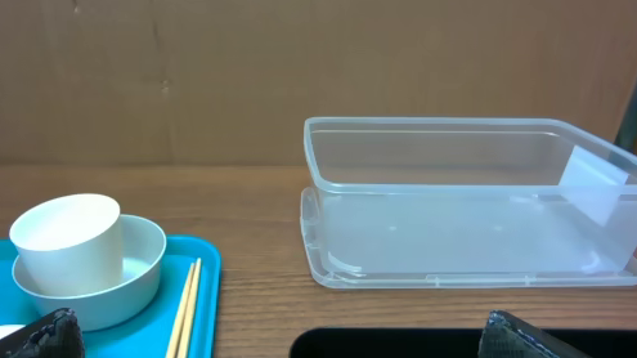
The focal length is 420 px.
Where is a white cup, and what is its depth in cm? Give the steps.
Location: (64, 233)
Edges: (59, 197), (78, 293)
Apparent size = sqrt((78 - 59)^2 + (293 - 197)^2) = 98 px
Physical size ≈ 8.0 cm
Depth = focal length * physical size / apparent size = 420 * 8.0 / 98 = 34.3 cm
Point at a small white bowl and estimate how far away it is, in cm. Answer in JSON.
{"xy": [110, 307], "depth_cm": 32.3}
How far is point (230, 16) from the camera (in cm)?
54.8
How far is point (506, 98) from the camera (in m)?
0.600
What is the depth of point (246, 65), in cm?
57.7
